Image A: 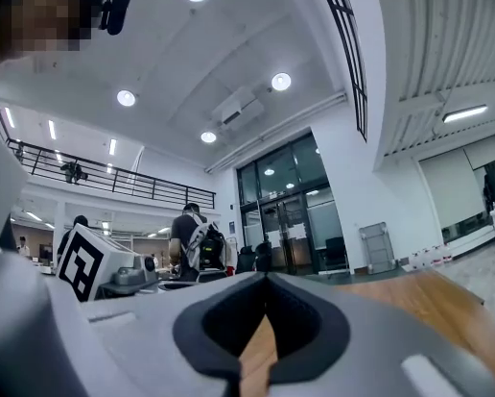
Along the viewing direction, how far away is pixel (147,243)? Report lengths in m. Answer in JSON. {"value_m": 4.96}
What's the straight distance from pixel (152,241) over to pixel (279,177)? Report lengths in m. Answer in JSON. {"value_m": 5.48}
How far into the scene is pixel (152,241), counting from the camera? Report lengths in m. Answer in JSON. {"value_m": 5.12}
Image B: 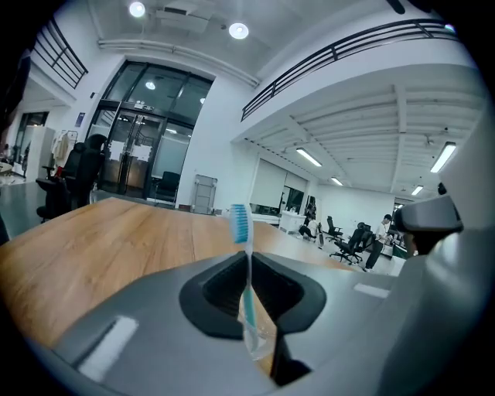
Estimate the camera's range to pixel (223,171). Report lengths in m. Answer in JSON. {"value_m": 3.67}
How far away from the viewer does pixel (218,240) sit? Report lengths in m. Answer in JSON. {"value_m": 0.42}
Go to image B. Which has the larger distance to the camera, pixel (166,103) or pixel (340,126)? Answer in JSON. {"value": "pixel (166,103)"}
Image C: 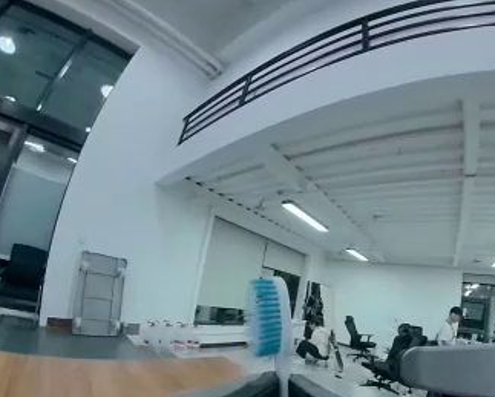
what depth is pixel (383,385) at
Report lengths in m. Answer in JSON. {"value_m": 2.42}
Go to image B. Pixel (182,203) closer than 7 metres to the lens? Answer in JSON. {"value": true}
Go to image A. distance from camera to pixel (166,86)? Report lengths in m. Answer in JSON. {"value_m": 3.86}
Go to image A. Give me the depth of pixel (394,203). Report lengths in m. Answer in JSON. {"value_m": 2.42}
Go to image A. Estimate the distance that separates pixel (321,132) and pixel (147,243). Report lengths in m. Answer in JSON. {"value_m": 7.31}
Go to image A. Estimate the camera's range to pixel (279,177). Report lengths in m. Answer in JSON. {"value_m": 5.10}
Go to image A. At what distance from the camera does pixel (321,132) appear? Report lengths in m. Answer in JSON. {"value_m": 3.99}
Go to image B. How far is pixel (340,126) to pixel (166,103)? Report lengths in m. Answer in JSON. {"value_m": 4.75}
